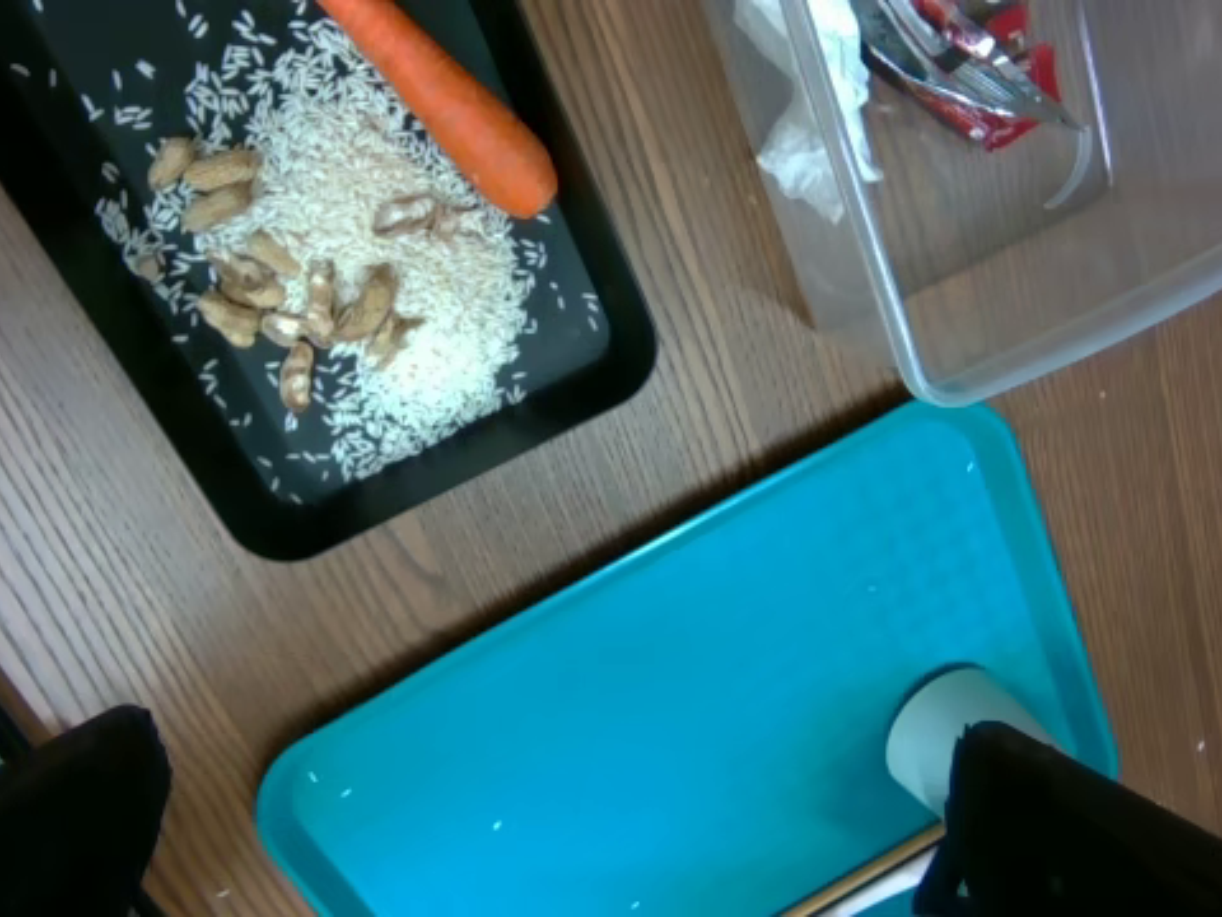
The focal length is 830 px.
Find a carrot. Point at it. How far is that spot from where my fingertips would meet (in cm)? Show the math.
Where the fingertips would meet: at (553, 754), depth ≈ 9.5 cm
Carrot: at (482, 136), depth ≈ 30.9 cm
Forward = object depth - fingertip depth = 30.9 - 9.5 = 21.4 cm
Right of the fingertips ≈ -2.9 cm
Down from the fingertips ≈ -15.5 cm
Distance = sqrt(forward^2 + right^2 + down^2) = sqrt(21.4^2 + (-2.9)^2 + (-15.5)^2) = 26.6 cm
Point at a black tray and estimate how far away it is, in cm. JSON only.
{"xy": [288, 505], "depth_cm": 35.9}
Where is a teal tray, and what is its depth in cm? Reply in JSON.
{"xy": [622, 765], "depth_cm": 42.9}
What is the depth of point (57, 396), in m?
0.332
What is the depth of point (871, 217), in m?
0.275
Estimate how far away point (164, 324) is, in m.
0.328
